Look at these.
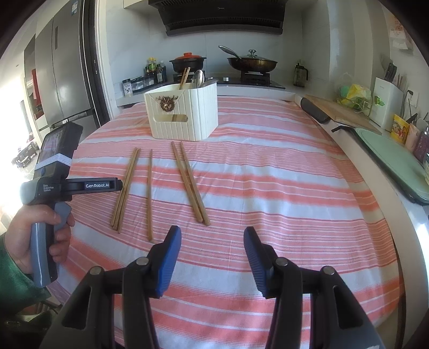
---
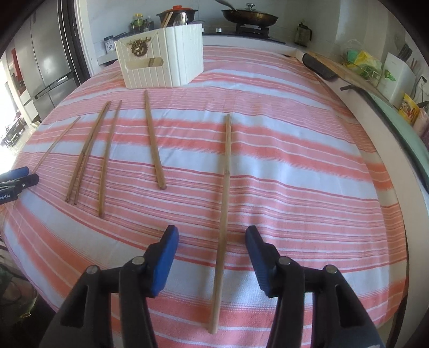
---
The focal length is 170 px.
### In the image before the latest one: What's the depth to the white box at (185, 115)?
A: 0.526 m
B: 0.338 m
B

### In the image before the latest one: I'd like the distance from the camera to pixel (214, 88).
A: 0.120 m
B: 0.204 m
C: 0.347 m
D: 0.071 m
C

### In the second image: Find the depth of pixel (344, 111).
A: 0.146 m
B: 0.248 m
B

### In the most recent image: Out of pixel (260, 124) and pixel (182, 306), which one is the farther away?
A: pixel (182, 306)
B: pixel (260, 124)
B

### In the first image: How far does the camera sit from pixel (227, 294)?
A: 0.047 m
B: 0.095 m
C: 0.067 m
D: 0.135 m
D

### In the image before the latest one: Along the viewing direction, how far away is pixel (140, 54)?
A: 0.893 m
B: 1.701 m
A

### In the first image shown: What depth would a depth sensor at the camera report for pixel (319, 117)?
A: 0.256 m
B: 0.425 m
B

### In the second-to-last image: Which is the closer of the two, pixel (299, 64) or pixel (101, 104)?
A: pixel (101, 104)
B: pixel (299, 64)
A

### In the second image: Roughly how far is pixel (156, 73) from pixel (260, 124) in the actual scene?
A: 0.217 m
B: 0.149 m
A

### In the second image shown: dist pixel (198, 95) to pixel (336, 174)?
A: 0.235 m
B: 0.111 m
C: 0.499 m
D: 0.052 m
A

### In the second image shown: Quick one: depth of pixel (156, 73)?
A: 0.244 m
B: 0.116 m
A

